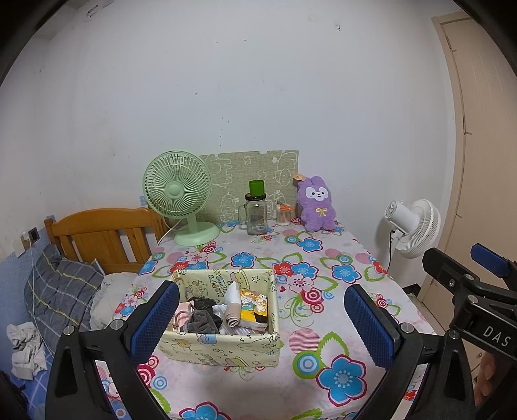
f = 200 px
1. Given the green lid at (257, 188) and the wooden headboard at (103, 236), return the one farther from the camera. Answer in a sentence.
Between the green lid at (257, 188) and the wooden headboard at (103, 236), the greater distance from the camera belongs to the wooden headboard.
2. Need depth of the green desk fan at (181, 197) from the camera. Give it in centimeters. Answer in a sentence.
From the lens, the green desk fan at (181, 197) is about 54.3 cm away.
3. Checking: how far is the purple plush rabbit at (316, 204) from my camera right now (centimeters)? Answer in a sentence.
Along the camera's viewing axis, the purple plush rabbit at (316, 204) is 69.8 cm out.
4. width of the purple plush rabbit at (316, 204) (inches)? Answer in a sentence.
The width of the purple plush rabbit at (316, 204) is 4.9 in.
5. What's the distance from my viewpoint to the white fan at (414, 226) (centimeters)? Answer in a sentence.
The white fan at (414, 226) is at a depth of 68.3 cm.
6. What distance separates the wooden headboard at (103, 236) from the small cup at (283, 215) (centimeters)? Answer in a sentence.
Between the wooden headboard at (103, 236) and the small cup at (283, 215), the distance is 87.5 cm.
